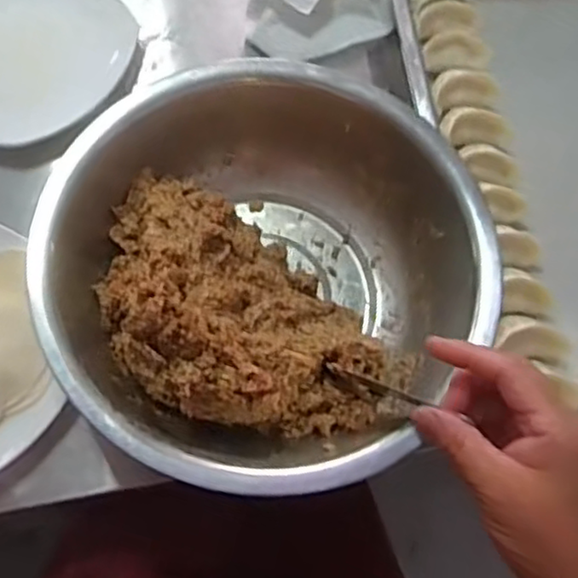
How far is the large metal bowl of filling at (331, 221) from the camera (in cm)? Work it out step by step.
Endpoints: (27, 276), (501, 276)
Real size ≈ 31.5 cm
Size in pixels = 501 - 27 = 474 px
Focal length ≈ 680 px
Distance from the camera = focal length × real size / size in pixels = 680 × 31.5 / 474 = 45.2 cm
